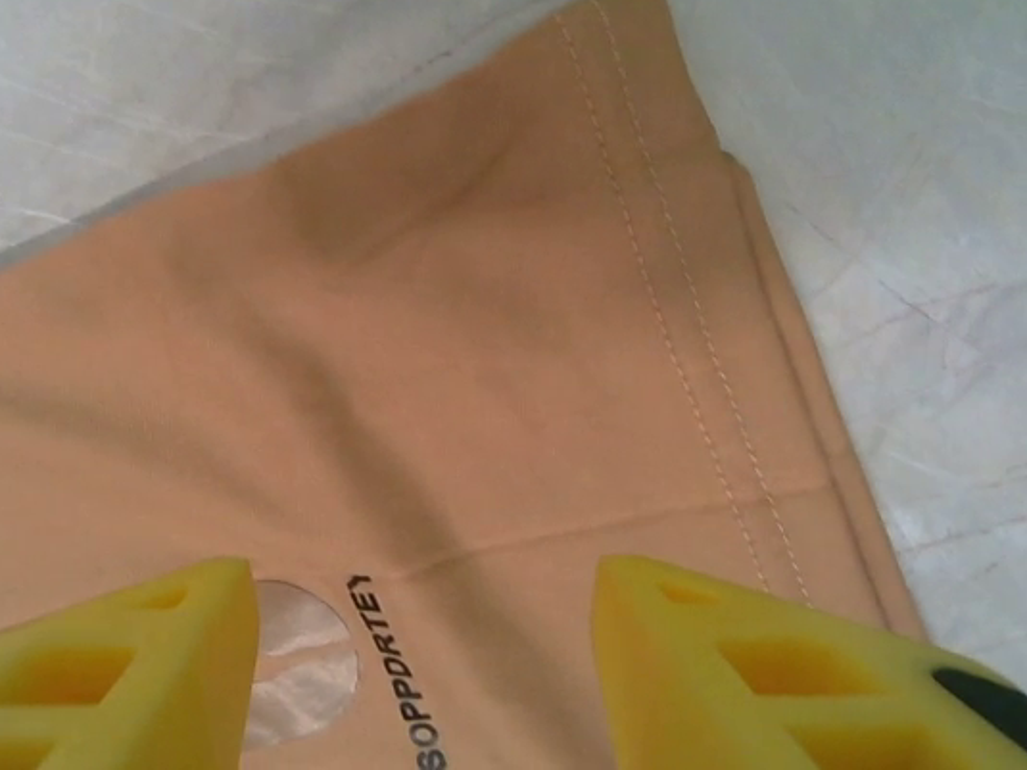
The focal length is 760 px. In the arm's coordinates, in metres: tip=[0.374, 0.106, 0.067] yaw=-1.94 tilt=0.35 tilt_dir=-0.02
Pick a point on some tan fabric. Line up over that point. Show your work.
Tan fabric: at (484, 346)
Where the gripper would land: (454, 456)
Offset right in the picture ≈ 0.006 m
Offset up in the picture ≈ 0.021 m
Picture right, in the arm's axes = (cos(yaw), sin(yaw)) = (cos(-1.94), sin(-1.94)) = (-0.361, -0.933)
Picture up, in the arm's axes = (-sin(yaw), cos(yaw)) = (0.933, -0.361)
Move = offset right * picture right + offset up * picture up = 0.006 * (-0.361, -0.933) + 0.021 * (0.933, -0.361) = (0.017, -0.013) m
Goal = tip + move = (0.374, 0.106) + (0.017, -0.013) = (0.391, 0.093) m
Distance to move = sqrt(0.017^2 + (-0.013)^2) = 0.021 m
Lined up already (within 0.02 m)? 0.021 >= 0.02, so no
